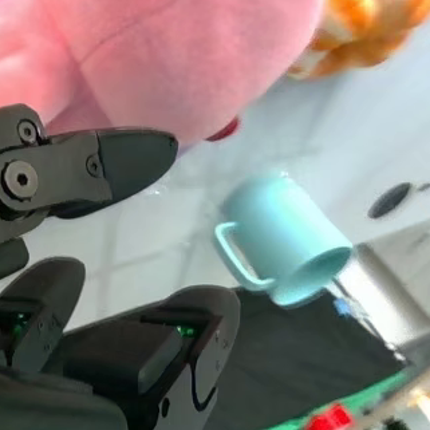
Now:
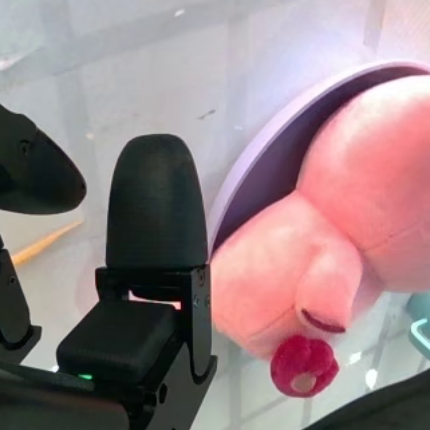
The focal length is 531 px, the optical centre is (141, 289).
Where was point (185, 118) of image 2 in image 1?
out of view
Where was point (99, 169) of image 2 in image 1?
out of view
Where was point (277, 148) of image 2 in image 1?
out of view
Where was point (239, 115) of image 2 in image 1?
out of view
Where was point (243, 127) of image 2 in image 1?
out of view
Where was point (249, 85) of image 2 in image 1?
out of view
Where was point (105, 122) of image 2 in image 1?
out of view
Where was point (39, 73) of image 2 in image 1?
out of view
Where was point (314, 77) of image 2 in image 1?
out of view
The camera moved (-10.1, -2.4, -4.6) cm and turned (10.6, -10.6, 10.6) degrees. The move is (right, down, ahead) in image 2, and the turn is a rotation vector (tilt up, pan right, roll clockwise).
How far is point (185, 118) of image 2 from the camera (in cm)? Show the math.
In image 1: out of view, so can't triangulate
Depth ≈ 26.4 cm
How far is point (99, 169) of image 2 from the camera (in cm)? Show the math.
In image 1: out of view, so can't triangulate
Depth ≈ 25.7 cm
